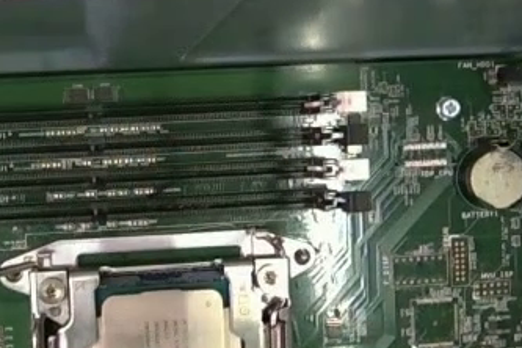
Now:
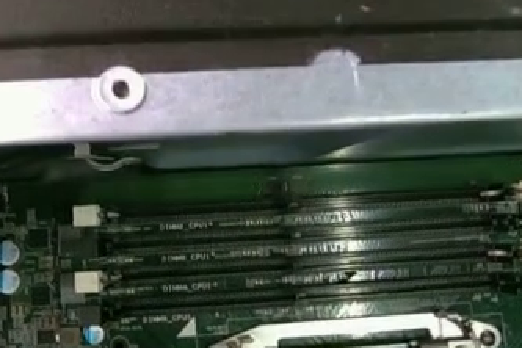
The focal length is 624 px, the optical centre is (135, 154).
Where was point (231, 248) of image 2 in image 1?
[30, 160]
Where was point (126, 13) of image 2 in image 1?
moved
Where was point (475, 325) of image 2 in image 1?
[288, 243]
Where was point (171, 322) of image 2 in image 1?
out of view
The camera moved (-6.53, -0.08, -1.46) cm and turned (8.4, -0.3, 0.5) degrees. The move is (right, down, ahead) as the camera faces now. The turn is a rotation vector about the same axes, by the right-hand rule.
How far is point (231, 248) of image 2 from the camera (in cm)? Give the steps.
In image 1: (30, 160)
Lens distortion: small
Corrected for the turn = (30, 160) rotated by (-8.4, 0.3, -0.5) degrees = (33, 253)
Shift in x = 33 - 231 = -198 px
Pixels from centre = 33 - 135 = -102 px
Depth = (focal length * move right - pixels from centre * move ahead) / shift = (624 * (-6.53) - (-102) * (-1.46)) / (-198) = (-4074.72 - 148.92) / (-198) = -4223.64 / (-198) = 21.3 cm
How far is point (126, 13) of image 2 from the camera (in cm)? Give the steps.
In image 1: it moved, so can't triangulate
Depth ~ 6.5 cm
